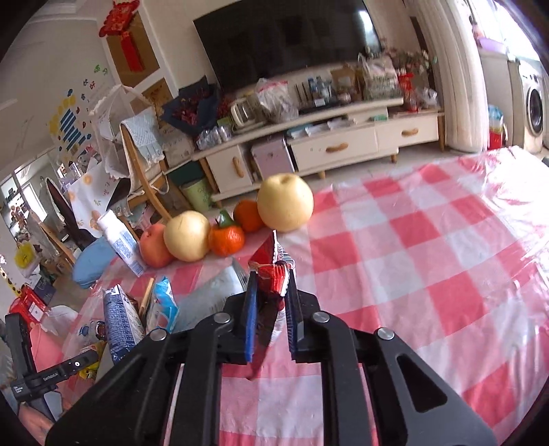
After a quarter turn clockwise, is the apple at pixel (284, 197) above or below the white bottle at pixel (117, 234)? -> below
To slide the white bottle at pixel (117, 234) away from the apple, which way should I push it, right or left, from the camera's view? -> left
